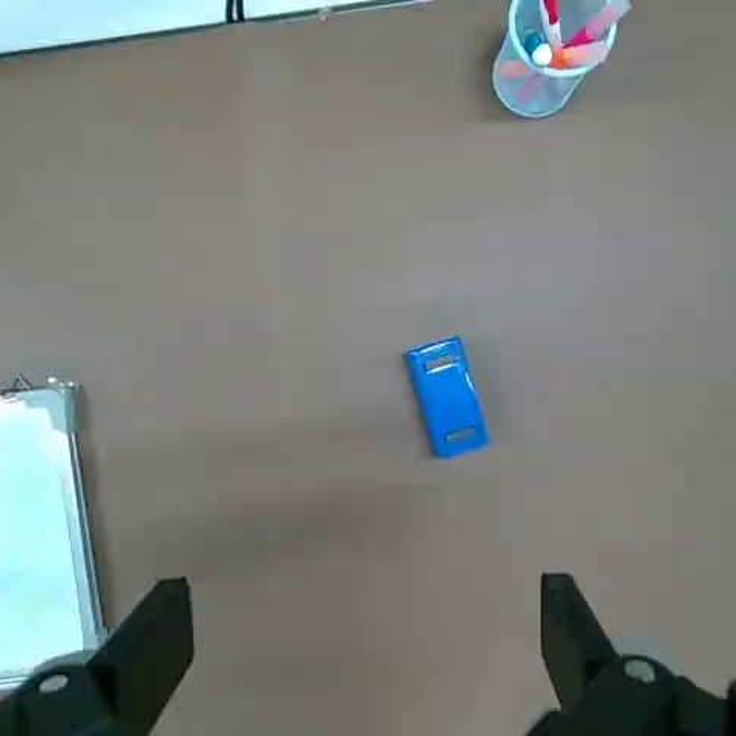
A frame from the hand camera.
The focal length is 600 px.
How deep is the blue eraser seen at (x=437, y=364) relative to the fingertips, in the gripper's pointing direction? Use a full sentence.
Ignoring sideways offset, the blue eraser seen at (x=437, y=364) is ahead of the fingertips along the gripper's pointing direction by 41.1 centimetres.

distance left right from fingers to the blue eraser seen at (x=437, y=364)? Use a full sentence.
For the fingers to line up with the blue eraser seen at (x=437, y=364), the hand should shift 3.9 centimetres to the right.

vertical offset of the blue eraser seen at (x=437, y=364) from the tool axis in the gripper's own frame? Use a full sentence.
In the eye-in-hand camera, the up/down gap between the gripper's aim and the blue eraser seen at (x=437, y=364) is 1.3 centimetres up.

